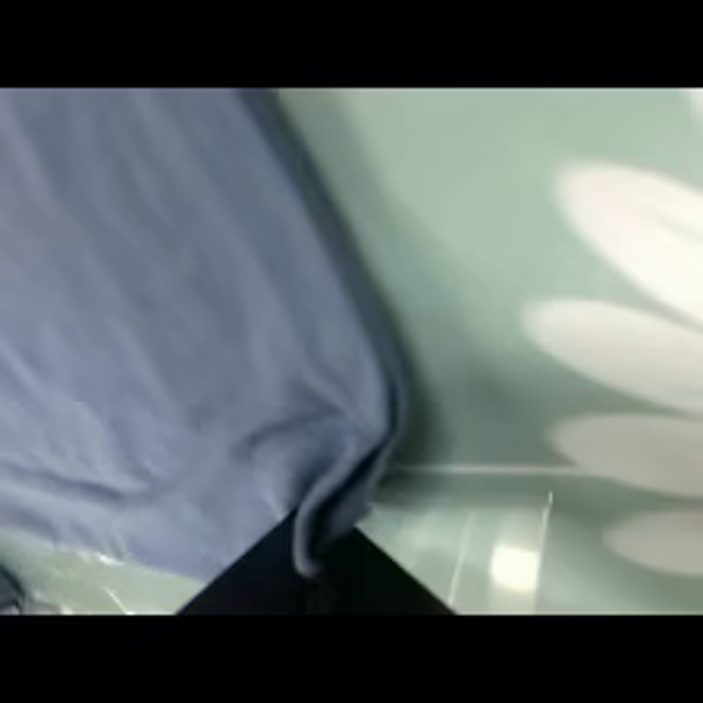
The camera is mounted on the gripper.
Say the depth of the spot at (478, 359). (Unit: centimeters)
12.9 centimeters
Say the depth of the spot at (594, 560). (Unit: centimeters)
14.7 centimeters
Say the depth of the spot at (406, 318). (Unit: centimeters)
13.3 centimeters
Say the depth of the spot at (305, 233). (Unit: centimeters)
12.8 centimeters
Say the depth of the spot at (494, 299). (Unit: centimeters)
11.9 centimeters
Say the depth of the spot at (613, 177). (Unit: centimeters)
9.4 centimeters
